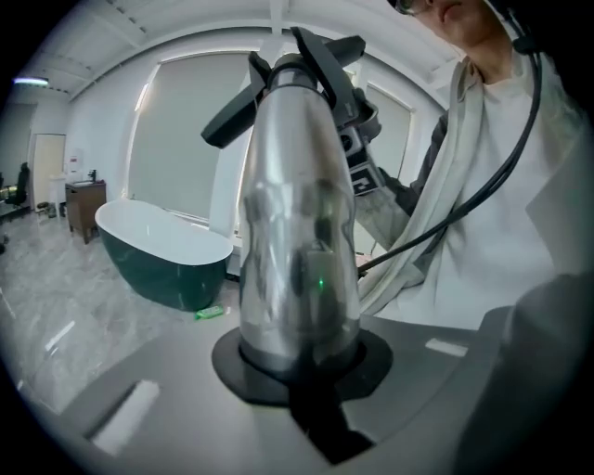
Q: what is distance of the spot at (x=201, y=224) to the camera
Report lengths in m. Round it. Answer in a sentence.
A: I'd estimate 1.4 meters.
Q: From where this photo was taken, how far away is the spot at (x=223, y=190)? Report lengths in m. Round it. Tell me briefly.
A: 1.2 meters from the camera.
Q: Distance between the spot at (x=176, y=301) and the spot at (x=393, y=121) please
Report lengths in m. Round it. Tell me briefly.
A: Estimated: 3.0 meters.
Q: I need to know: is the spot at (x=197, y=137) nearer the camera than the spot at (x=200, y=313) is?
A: no
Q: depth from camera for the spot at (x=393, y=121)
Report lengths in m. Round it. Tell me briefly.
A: About 1.3 meters.
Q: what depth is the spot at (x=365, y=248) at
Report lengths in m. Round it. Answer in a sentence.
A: That's 1.7 meters.
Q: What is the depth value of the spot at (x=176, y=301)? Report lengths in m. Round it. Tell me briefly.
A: Estimated at 0.8 meters.
